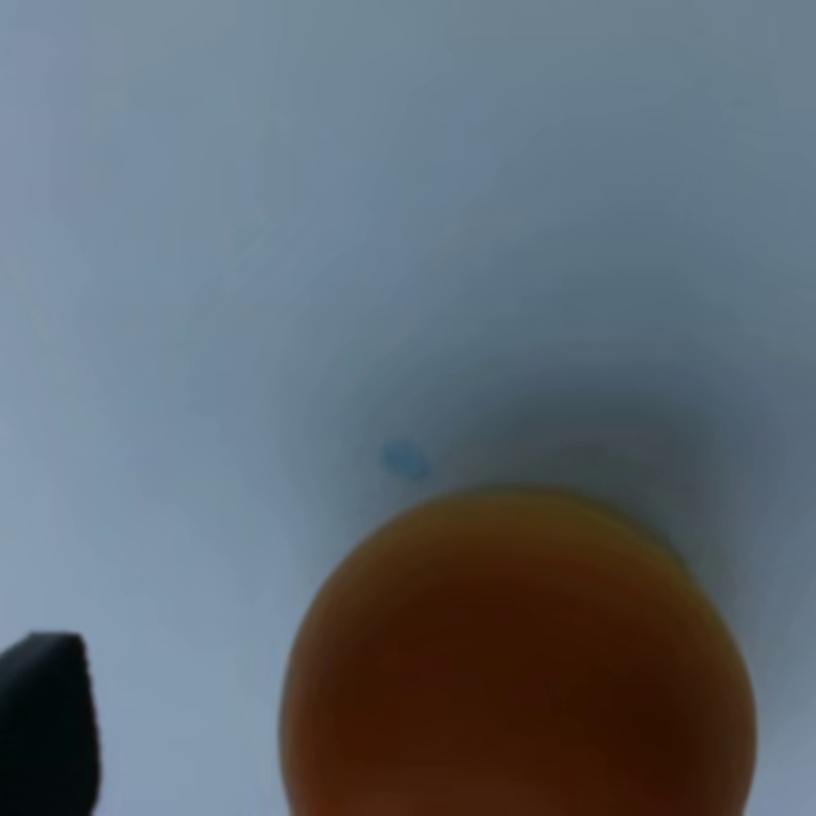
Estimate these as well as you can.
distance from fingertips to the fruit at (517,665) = 1.2 centimetres
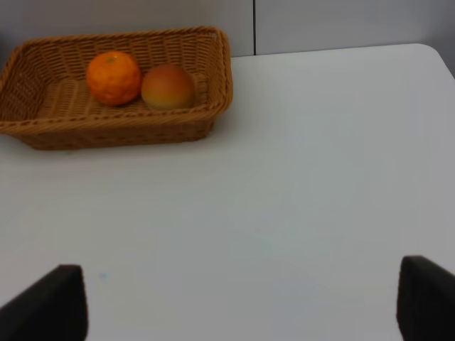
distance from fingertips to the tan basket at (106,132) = 42.9 centimetres
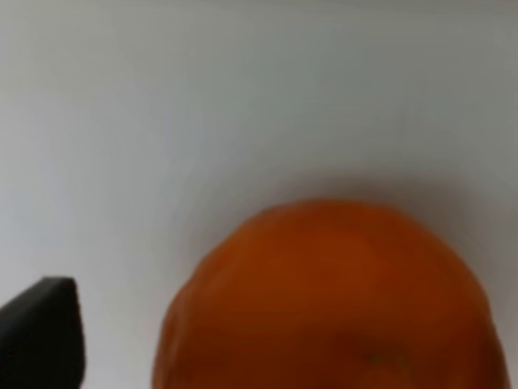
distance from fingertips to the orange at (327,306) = 0.3 centimetres
